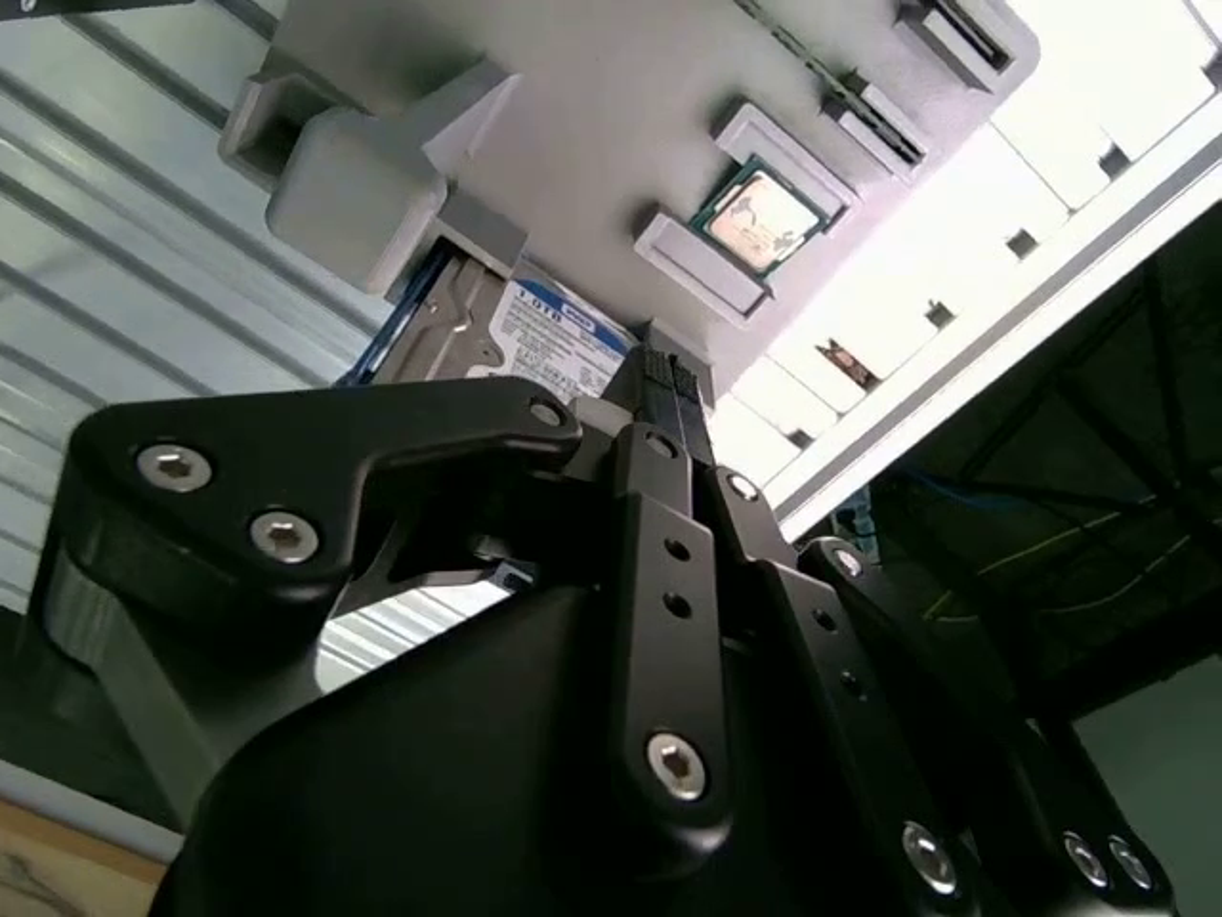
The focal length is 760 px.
* **the grey holder block @ <669, 243> tip-to-tip length:** 6 cm
* **estimated width of the grey holder block @ <669, 243>:** 2 cm
* **the processor chip grasp width:** 3 cm
